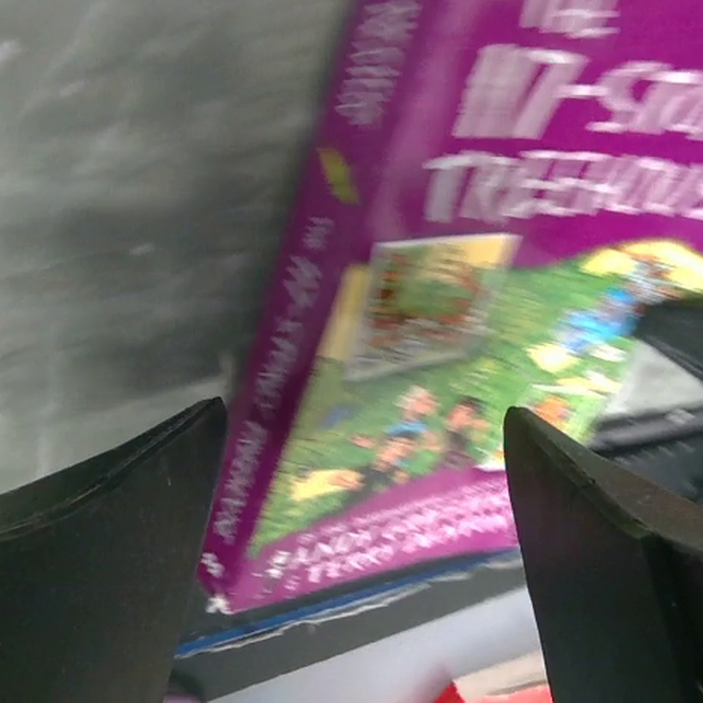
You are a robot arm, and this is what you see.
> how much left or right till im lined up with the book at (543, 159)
0.040 metres right.
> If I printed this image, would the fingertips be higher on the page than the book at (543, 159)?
No.
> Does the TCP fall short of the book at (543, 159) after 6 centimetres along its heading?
No.
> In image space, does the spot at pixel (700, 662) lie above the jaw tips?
No.
